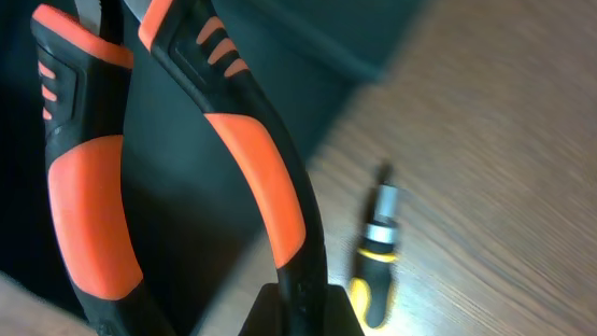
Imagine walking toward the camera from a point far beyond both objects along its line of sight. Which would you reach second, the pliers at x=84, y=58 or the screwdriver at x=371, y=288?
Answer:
the pliers
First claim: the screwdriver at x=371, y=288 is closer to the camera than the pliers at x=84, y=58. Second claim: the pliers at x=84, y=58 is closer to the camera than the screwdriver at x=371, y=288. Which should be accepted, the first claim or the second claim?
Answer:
the second claim
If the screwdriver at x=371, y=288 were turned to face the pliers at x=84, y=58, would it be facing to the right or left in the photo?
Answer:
left
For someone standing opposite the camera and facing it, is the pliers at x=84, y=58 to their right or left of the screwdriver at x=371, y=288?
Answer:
right
